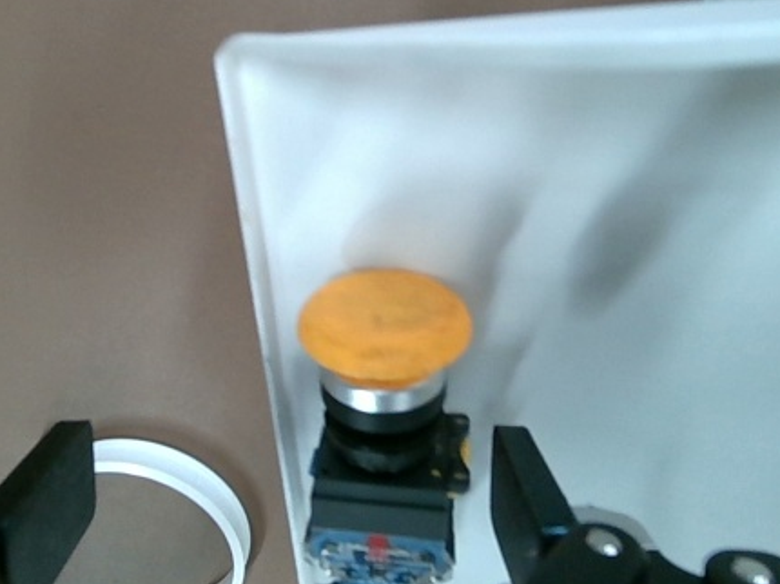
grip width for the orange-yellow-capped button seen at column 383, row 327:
3.7 cm
